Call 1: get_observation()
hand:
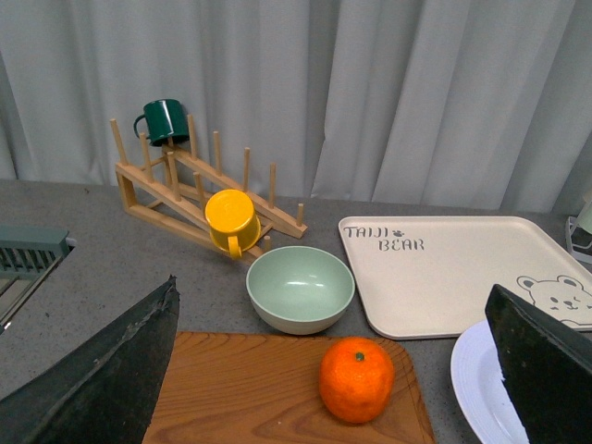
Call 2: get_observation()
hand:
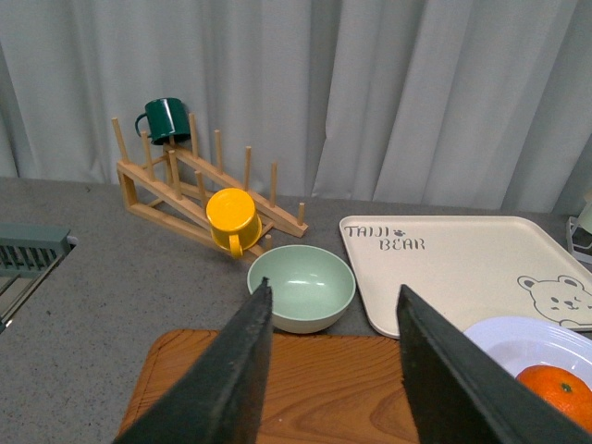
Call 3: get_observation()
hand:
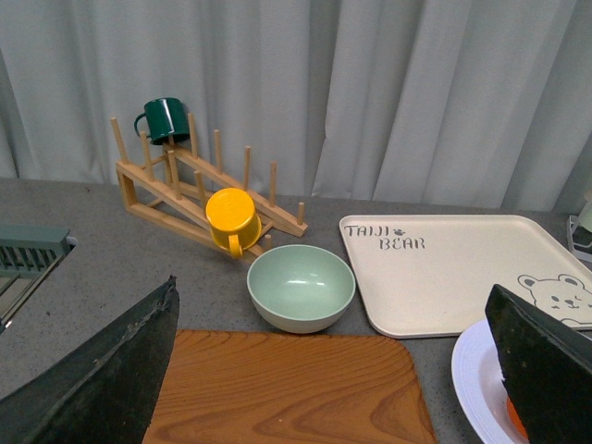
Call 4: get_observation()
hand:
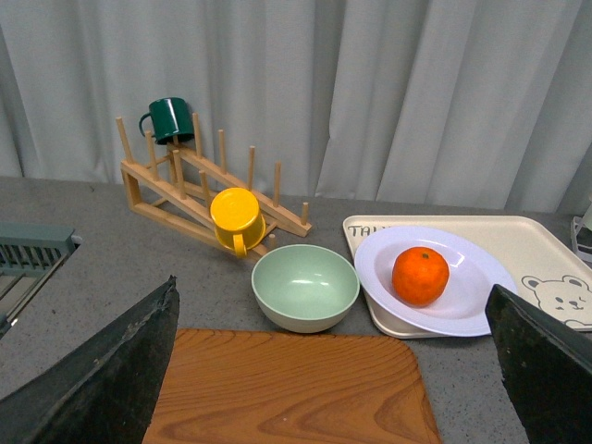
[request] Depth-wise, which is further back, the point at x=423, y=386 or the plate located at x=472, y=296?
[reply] plate located at x=472, y=296
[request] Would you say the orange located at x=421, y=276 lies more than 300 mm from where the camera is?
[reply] Yes
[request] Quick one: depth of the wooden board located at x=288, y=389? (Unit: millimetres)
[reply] 380
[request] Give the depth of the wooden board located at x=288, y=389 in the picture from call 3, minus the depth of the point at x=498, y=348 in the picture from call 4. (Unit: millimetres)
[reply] 287
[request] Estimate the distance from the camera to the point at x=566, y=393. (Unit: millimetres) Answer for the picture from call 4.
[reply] 72
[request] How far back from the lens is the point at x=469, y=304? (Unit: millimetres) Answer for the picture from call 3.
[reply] 515
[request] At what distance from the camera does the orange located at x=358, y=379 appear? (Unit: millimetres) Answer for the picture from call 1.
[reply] 328
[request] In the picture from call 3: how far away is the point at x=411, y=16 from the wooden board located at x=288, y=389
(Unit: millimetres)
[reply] 575
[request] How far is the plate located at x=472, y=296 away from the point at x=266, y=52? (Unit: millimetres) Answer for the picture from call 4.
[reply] 496
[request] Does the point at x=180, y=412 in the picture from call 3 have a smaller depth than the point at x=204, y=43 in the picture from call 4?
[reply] Yes
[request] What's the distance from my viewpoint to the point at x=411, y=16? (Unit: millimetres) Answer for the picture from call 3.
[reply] 582
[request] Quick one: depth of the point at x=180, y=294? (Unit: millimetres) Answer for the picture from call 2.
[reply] 503
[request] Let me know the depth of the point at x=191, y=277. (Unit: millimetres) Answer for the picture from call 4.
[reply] 532
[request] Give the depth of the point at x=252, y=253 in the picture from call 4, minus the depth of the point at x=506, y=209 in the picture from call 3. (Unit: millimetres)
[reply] -215
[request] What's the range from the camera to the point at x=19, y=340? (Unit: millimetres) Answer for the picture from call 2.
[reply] 423
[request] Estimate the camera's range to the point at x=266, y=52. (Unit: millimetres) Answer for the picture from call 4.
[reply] 603
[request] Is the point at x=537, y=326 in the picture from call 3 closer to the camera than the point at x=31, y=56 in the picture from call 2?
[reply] Yes
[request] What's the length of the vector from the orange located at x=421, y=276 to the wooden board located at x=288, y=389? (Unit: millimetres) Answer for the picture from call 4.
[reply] 216
